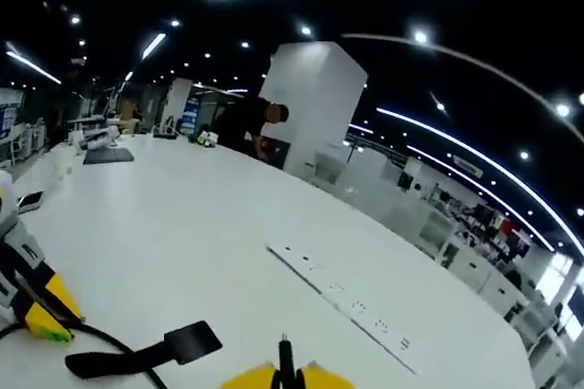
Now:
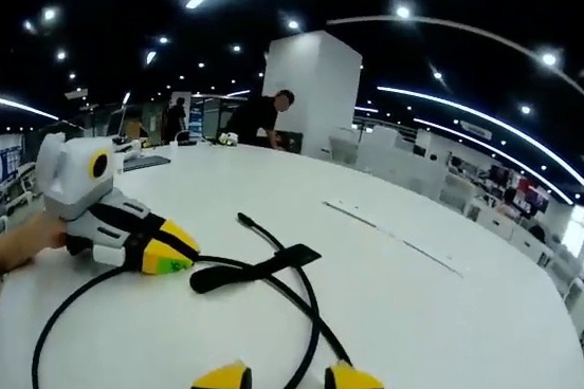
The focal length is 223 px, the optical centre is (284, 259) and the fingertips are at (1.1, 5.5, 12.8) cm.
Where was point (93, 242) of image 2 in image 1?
out of view
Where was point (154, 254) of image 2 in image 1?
[34, 322]
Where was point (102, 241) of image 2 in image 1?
out of view
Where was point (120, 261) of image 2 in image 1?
[11, 320]
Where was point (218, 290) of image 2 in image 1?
[93, 380]
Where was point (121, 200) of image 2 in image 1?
[21, 240]
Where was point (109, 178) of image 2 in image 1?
[5, 219]
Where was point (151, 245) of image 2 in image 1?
[32, 311]
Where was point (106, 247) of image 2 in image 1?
out of view
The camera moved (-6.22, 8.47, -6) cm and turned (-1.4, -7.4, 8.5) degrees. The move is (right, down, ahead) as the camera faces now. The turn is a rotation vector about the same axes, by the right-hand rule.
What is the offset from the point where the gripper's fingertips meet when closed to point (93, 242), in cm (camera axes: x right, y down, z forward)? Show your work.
Same point in image 1: out of view, so can't triangulate
Depth by eye ≈ 14.3 cm
Right of the camera ≈ -16.9 cm
Down from the camera ≈ -1.5 cm
Offset = (right, down, depth) − fingertips = (-16.9, -1.5, 14.3) − (1.1, 5.5, 12.8) = (-18.0, -7.0, 1.5) cm
Would the fingertips close on that exact spot? no
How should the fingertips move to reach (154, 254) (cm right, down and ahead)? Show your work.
Same point in image 1: (34, 322)
Lens distortion: too large to triangulate
Depth by eye ≈ 17.8 cm
Right of the camera ≈ -11.8 cm
Down from the camera ≈ -0.5 cm
Offset = (right, down, depth) − fingertips = (-11.8, -0.5, 17.8) − (1.1, 5.5, 12.8) = (-12.9, -6.0, 5.0) cm
Would the fingertips close on that exact spot? no
